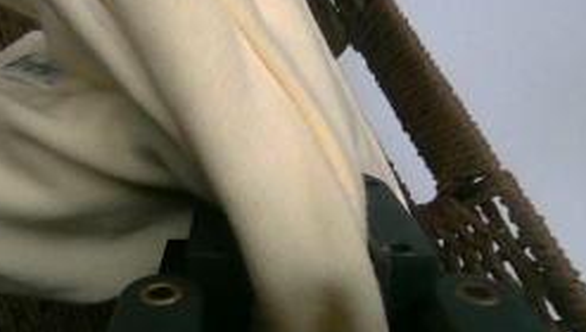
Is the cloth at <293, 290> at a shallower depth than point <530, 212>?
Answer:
yes
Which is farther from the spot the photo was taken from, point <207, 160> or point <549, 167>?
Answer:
point <549, 167>
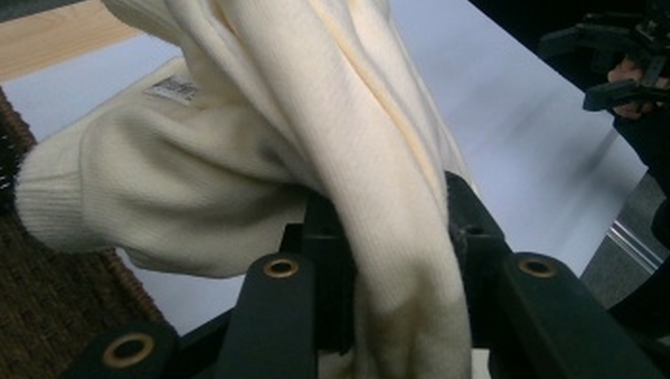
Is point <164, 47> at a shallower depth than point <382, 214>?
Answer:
no
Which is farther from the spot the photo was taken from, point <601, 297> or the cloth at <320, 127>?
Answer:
point <601, 297>
